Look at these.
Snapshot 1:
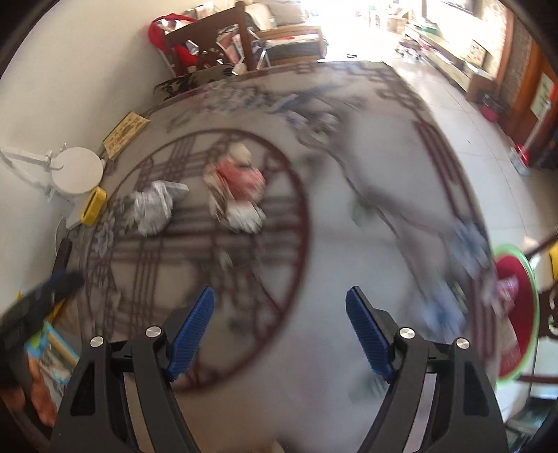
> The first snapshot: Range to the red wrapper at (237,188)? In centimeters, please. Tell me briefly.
I'd estimate 23 cm.
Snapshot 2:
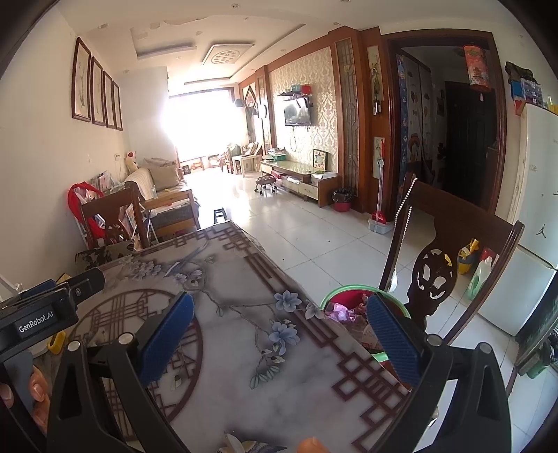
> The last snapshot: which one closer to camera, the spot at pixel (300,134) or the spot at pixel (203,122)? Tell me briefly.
The spot at pixel (300,134) is closest.
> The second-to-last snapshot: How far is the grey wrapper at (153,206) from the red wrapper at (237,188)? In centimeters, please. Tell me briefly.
Roughly 12 cm in a straight line.
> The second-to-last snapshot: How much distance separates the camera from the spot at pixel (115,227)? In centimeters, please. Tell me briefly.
Roughly 31 cm.
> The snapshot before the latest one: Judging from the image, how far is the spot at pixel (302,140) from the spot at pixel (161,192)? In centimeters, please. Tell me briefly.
Best guess: 21 cm.
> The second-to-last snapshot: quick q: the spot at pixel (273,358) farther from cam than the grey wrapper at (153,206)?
No.
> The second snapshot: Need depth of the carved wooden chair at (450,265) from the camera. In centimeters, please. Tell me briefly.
The camera is 48 cm from the carved wooden chair at (450,265).
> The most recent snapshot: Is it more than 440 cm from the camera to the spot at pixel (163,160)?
No.
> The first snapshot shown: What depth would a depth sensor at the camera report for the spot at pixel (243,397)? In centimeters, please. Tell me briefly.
Around 17 cm.
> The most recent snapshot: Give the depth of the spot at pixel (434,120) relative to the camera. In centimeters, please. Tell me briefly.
Around 223 cm.
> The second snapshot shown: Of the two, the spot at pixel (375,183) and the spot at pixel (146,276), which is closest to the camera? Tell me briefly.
That would be the spot at pixel (146,276).
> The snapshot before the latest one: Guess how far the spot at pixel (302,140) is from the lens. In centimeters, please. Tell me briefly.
The depth is 28 cm.
